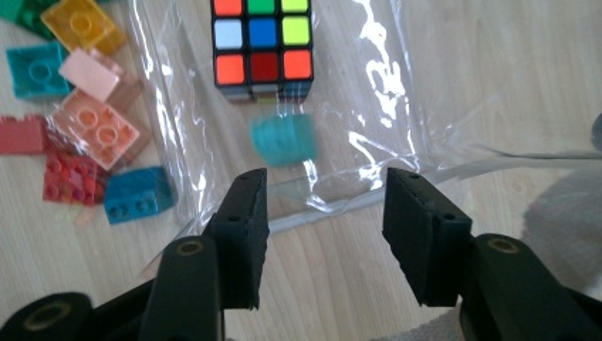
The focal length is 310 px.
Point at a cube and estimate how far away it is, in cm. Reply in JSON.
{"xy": [263, 44], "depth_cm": 16.9}
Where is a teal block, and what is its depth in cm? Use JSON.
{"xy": [284, 141], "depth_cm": 21.9}
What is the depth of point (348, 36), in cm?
23.1
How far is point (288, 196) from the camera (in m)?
0.232
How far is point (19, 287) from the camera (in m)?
0.217
